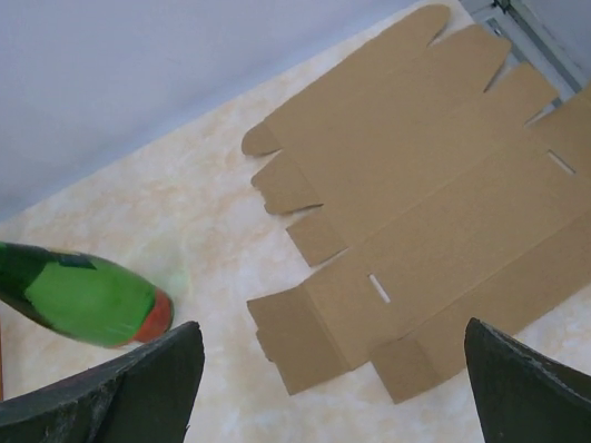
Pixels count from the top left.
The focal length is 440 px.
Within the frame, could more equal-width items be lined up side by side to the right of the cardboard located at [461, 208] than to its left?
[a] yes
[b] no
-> [b]
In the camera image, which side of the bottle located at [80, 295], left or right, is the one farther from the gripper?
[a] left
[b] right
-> [a]
